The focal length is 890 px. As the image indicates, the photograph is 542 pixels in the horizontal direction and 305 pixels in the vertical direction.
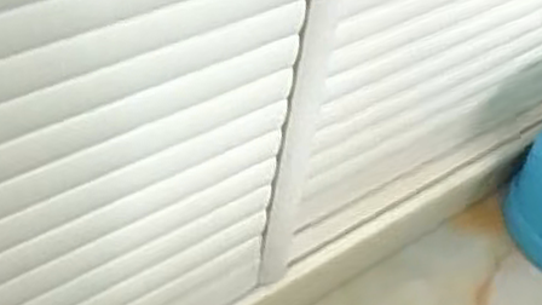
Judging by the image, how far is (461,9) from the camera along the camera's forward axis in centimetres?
118.3

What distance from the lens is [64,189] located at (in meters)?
0.800

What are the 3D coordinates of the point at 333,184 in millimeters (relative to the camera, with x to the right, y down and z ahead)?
(83, 43, 1208)

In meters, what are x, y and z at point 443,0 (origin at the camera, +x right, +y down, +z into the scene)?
(0.220, -0.194, 1.147)

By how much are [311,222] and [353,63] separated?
0.793 feet

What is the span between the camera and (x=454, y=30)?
1200mm

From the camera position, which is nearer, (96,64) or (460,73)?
(96,64)

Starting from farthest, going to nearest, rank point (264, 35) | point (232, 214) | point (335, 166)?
point (335, 166) → point (232, 214) → point (264, 35)

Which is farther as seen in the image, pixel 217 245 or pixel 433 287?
pixel 433 287

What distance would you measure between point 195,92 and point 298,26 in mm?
132

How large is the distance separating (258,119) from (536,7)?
1.930ft

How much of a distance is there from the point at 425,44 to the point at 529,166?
302 mm

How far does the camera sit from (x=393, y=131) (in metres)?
1.248

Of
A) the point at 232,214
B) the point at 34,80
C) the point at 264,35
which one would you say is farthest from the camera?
the point at 232,214

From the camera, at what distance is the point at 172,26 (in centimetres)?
77.5

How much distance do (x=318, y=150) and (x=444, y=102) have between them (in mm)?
258

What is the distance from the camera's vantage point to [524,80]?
4.638 ft

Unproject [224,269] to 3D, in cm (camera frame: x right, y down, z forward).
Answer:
(-5.5, 13.7, 105.3)

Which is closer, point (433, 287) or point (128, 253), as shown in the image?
point (128, 253)

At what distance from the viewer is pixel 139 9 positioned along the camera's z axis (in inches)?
29.42

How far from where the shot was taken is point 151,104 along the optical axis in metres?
0.814

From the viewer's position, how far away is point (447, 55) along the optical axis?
122.5cm

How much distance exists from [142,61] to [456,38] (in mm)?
574
